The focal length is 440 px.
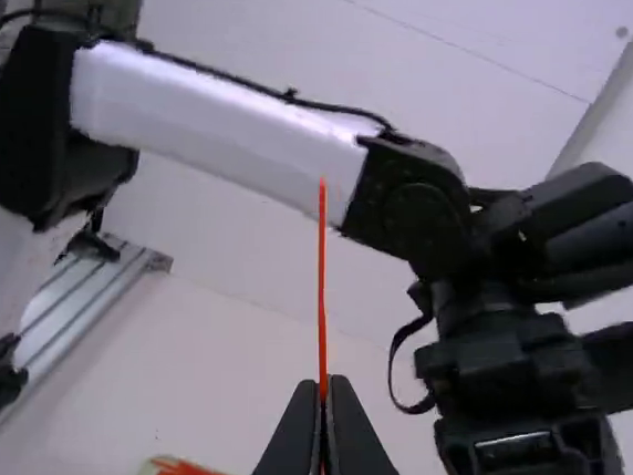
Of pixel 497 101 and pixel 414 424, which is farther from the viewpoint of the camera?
pixel 414 424

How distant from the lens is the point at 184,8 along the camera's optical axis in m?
0.708

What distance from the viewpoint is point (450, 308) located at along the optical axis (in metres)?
0.236

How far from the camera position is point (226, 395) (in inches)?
27.00

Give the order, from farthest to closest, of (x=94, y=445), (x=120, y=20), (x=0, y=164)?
(x=120, y=20) > (x=94, y=445) > (x=0, y=164)

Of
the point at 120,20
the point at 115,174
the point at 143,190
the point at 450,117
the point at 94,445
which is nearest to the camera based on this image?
the point at 115,174

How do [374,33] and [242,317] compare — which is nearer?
[374,33]

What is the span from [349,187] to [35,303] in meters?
0.636

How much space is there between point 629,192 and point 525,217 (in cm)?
4.9

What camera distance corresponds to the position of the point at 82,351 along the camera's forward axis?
0.660m

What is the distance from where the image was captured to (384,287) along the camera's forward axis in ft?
2.961

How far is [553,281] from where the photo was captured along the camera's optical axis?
0.742ft

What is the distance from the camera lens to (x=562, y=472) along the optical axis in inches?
6.20

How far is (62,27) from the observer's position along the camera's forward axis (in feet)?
0.806

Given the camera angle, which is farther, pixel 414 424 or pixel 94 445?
pixel 414 424

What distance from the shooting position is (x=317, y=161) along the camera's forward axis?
0.756 ft

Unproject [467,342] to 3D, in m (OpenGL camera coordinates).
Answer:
(0.062, -0.043, -0.177)

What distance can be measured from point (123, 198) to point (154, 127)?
672mm

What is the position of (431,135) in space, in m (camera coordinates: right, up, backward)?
(0.202, 0.180, -0.765)

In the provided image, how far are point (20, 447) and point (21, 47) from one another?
1.597ft

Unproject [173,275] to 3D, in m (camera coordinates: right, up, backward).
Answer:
(-0.300, -0.079, -0.912)

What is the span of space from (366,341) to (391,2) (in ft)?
2.161

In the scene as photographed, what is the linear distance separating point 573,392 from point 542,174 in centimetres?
72.2
